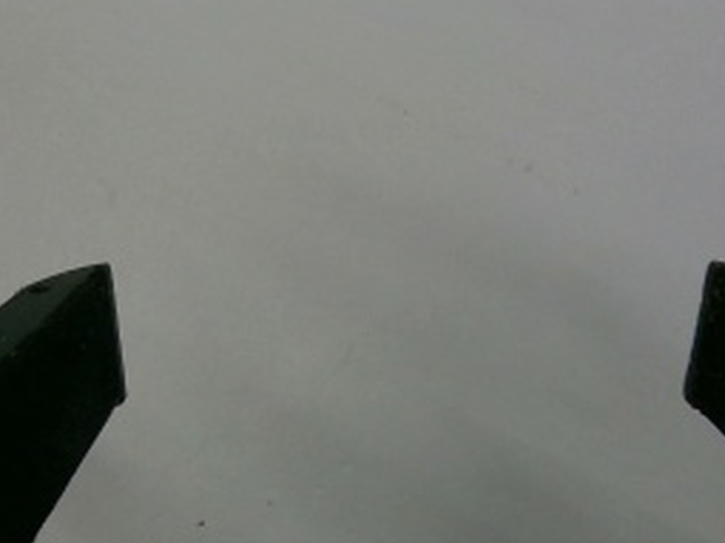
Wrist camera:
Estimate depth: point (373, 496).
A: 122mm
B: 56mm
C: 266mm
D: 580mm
A: 122mm
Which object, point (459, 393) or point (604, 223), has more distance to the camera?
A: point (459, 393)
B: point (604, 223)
B: point (604, 223)
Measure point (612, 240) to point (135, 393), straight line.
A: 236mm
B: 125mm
B: 125mm
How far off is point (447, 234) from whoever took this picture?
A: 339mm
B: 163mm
B: 163mm
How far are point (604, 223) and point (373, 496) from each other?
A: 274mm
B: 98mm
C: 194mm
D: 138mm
B: 98mm
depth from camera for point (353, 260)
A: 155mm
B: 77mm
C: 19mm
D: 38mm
A: 155mm
